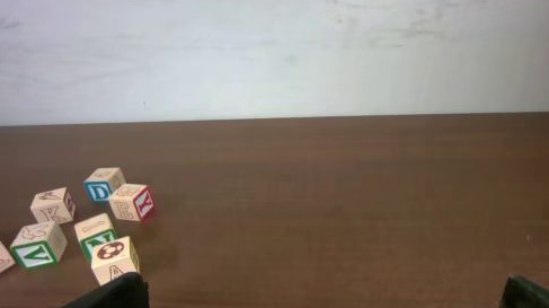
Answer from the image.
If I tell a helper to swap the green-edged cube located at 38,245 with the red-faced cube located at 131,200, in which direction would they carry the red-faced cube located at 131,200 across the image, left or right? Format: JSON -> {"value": "left"}
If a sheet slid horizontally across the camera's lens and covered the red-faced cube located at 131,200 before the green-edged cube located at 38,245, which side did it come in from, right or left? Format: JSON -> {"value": "right"}
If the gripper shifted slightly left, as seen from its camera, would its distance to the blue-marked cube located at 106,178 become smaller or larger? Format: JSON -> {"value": "smaller"}
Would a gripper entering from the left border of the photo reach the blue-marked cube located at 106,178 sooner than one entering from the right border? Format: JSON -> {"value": "yes"}
